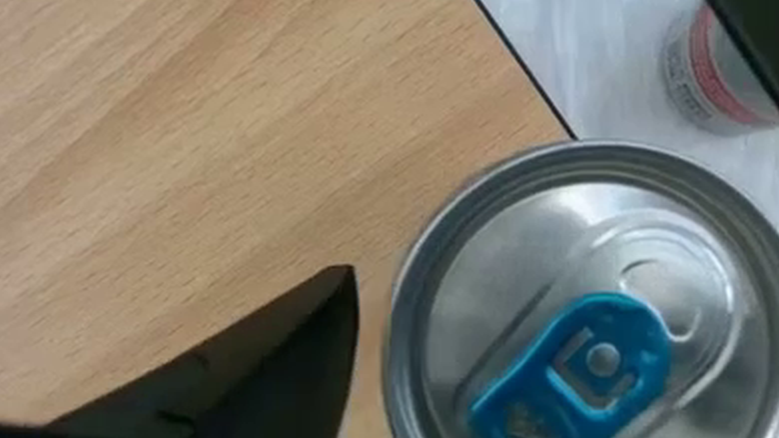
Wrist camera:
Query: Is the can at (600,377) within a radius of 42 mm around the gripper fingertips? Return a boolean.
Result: true
